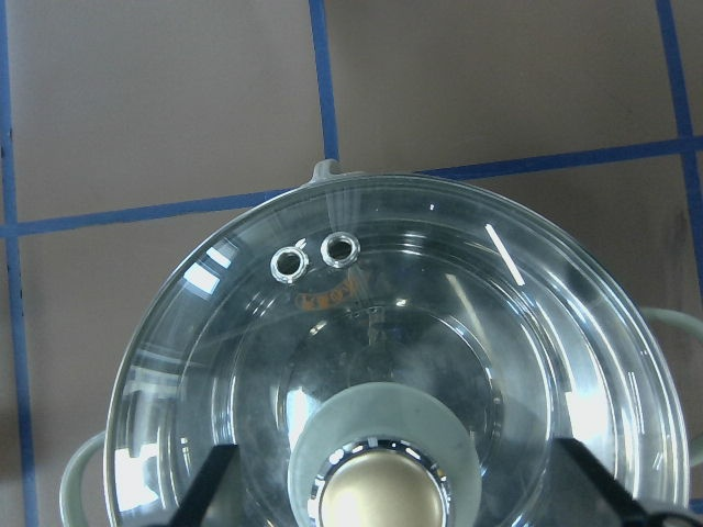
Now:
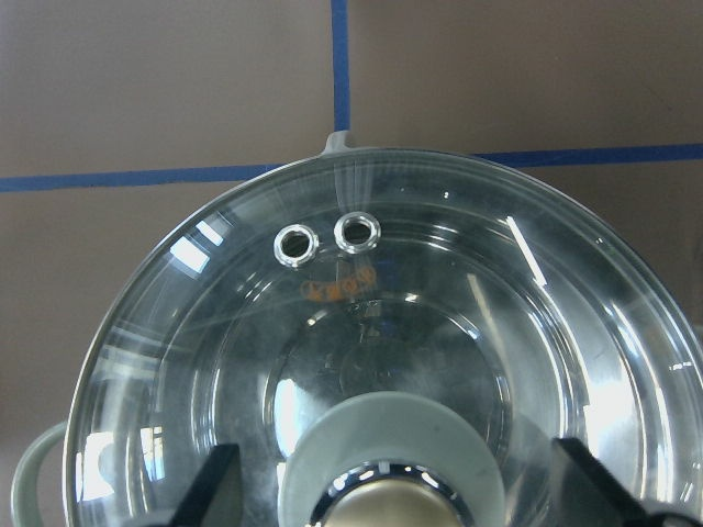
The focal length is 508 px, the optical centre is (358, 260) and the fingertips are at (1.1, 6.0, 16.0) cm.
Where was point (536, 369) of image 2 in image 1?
[521, 359]
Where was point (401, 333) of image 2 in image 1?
[395, 336]
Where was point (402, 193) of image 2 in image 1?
[381, 212]
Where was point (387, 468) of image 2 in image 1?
[375, 443]
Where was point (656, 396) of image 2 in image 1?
[621, 380]
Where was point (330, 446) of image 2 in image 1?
[328, 431]
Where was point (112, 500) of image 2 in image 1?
[147, 495]
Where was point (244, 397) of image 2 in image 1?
[255, 397]
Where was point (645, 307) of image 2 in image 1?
[605, 304]
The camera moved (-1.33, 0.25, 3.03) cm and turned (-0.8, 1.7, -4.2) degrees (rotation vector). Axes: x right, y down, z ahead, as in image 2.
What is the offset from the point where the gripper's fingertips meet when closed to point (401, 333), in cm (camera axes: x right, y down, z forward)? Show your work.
Match in image 1: (395, 336)
Lens distortion: small
Corrected for the turn = (395, 336) rotated by (0.8, -1.7, 4.2) degrees = (374, 331)
Shift in x = 374 - 401 = -27 px
Pixels from centre = 374 - 358 = 16 px
Depth = (focal length · move right - pixels from centre · move ahead) / shift = (508 · (-1.33) - 16 · 3.03) / (-27) = (-675.64 - 48.48) / (-27) = -724.12 / (-27) = 26.8 cm
Right of the camera = (x - centre x) · depth / focal length = (401 - 358) · 26.8 / 508 = 2.3 cm
Down from the camera = (y - centre y) · depth / focal length = (333 - 260) · 26.8 / 508 = 3.9 cm
From the fingertips = (right, down, depth) - fingertips = (2.3, 3.9, 26.8) - (1.1, 6.0, 16.0) = (1.2, -2.1, 10.8) cm
If I closed now, would that point be between the fingertips? no
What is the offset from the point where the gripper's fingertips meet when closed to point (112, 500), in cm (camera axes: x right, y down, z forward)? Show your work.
Match in image 1: (147, 495)
Lens distortion: small
Corrected for the turn = (147, 495) rotated by (0.8, -1.7, 4.2) degrees = (114, 473)
Shift in y = 473 - 500 = -27 px
Pixels from centre = 473 - 260 = 213 px
Depth = (focal length · move down - pixels from centre · move ahead) / shift = (508 · 0.25 - 213 · 3.03) / (-27) = (127 - 645.39) / (-27) = -518.39 / (-27) = 19.2 cm
Right of the camera = (x - centre x) · depth / focal length = (112 - 358) · 19.2 / 508 = -9.3 cm
Down from the camera = (y - centre y) · depth / focal length = (500 - 260) · 19.2 / 508 = 9.1 cm
From the fingertips = (right, down, depth) - fingertips = (-9.3, 9.1, 19.2) - (1.1, 6.0, 16.0) = (-10.4, 3.1, 3.2) cm
If I closed now, would that point be between the fingertips? no
